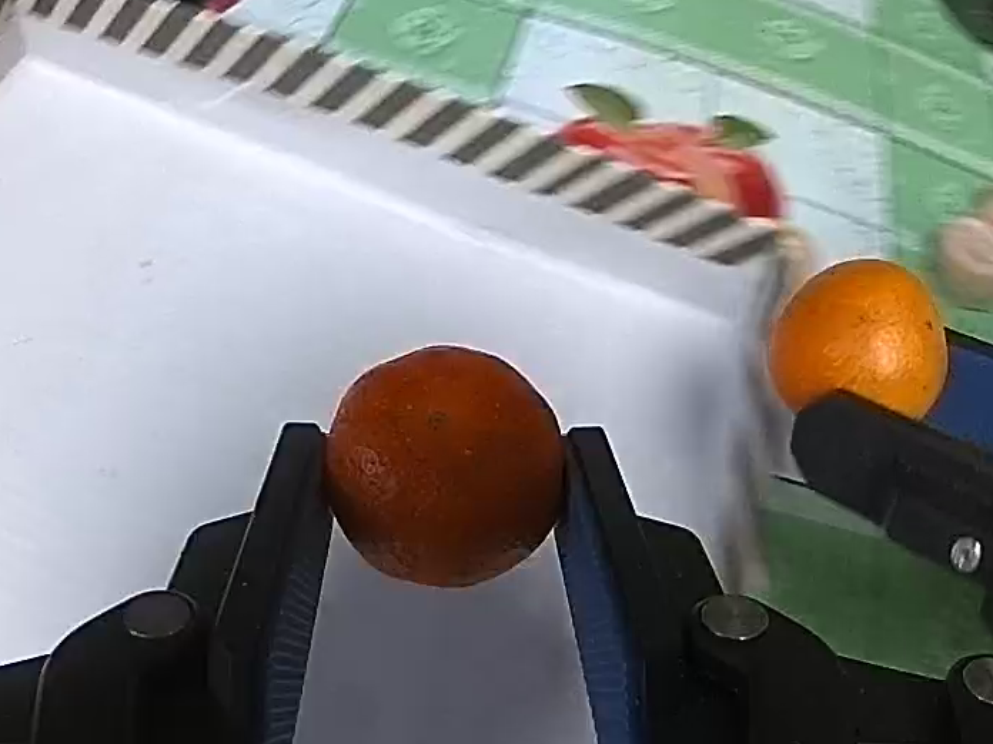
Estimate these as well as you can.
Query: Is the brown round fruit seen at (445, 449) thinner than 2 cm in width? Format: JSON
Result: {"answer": false}
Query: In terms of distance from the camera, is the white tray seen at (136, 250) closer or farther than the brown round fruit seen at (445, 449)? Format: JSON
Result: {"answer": "farther"}
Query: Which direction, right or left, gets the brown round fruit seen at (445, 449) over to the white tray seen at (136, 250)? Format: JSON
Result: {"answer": "left"}
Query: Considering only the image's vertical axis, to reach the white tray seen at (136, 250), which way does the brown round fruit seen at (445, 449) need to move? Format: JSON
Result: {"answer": "up"}
